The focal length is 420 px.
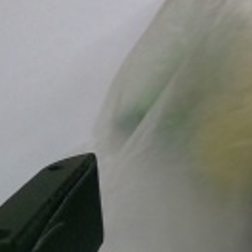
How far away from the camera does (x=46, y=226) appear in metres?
0.077

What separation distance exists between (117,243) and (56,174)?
14.4 centimetres

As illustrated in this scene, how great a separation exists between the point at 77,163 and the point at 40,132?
17.5 centimetres

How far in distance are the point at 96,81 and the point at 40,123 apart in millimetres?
45

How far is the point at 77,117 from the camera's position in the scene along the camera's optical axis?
27.1cm

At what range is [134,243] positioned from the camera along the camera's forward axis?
224mm

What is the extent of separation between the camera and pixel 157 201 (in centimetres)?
23.3

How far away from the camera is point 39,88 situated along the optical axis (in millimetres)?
285

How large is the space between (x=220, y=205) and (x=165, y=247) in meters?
0.038

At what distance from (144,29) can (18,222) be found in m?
0.254

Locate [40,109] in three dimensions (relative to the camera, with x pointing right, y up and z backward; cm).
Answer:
(-5.1, 1.0, -27.6)

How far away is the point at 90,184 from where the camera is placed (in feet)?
0.313

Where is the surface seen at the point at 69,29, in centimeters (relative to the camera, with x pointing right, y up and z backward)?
(-3.8, 6.8, -31.3)

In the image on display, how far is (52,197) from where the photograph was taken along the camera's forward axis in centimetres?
8.2

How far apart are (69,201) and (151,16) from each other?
25.5cm

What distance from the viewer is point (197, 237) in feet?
0.721

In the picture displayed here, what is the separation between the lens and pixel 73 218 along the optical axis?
0.284 ft

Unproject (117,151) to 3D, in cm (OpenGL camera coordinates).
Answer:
(-0.4, -1.6, -25.5)
